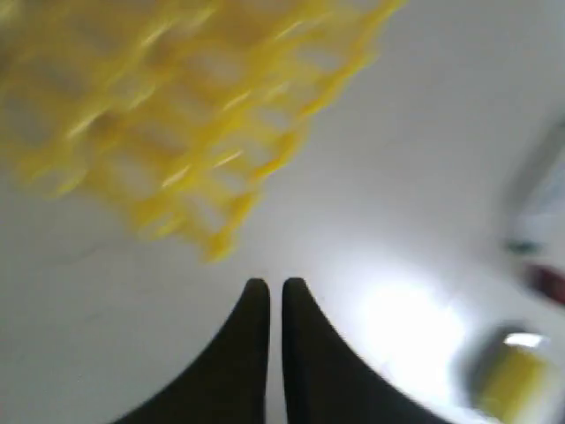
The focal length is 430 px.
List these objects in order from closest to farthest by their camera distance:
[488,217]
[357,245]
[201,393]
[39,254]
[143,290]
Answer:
[201,393], [39,254], [143,290], [357,245], [488,217]

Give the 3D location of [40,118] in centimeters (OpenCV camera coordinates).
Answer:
(-10.0, -3.1, 18.2)

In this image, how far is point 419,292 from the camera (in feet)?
1.642

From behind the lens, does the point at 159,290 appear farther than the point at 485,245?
No

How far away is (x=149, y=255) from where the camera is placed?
24.5 cm

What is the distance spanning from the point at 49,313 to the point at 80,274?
24mm

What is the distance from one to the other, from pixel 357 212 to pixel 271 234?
92mm

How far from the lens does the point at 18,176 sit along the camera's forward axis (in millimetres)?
185

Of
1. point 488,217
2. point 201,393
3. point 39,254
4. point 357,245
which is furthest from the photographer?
point 488,217

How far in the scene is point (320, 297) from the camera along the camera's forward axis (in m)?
0.373

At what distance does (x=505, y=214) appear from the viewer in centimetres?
58.2

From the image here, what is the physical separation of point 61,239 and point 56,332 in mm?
54

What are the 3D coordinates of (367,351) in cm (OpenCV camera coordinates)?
(9.3, 17.0, 47.1)

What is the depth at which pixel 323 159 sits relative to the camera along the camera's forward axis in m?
0.313

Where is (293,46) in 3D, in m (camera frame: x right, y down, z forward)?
(0.007, -0.086, 0.254)

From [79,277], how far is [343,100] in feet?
0.659

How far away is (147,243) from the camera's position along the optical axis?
0.241 metres

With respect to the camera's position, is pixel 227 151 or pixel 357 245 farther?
pixel 357 245

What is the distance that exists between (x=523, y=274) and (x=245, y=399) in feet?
2.615

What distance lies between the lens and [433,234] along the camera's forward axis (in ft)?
1.536

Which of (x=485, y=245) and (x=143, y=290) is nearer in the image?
(x=143, y=290)

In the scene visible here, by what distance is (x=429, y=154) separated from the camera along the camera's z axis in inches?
15.91

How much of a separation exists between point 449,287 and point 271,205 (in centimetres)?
35.7
